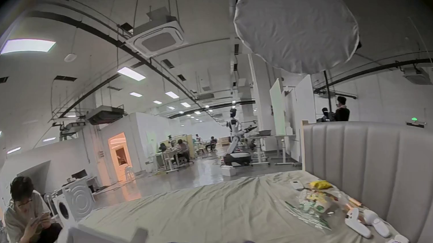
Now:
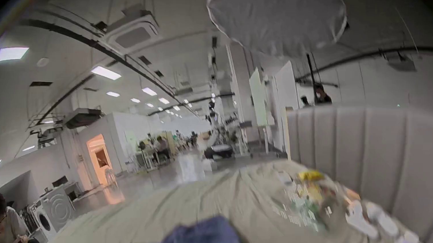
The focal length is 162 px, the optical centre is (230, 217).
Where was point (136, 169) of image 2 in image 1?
[155, 170]
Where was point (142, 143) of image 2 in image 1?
[163, 144]
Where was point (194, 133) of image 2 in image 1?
[213, 139]
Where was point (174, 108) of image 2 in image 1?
[195, 112]
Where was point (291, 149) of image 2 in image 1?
[306, 161]
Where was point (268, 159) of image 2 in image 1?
[285, 169]
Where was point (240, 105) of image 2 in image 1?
[261, 114]
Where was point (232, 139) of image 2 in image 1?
[251, 147]
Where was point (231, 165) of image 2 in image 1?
[249, 172]
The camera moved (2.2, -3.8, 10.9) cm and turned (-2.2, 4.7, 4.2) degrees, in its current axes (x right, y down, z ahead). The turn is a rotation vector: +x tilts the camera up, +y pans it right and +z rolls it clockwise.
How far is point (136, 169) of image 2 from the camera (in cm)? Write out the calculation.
Same point in image 1: (155, 170)
Lens distortion: too large to triangulate
Depth ≈ 599.7 cm
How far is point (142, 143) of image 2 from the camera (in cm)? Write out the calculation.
Same point in image 1: (163, 144)
Lens distortion: too large to triangulate
Depth ≈ 539.2 cm
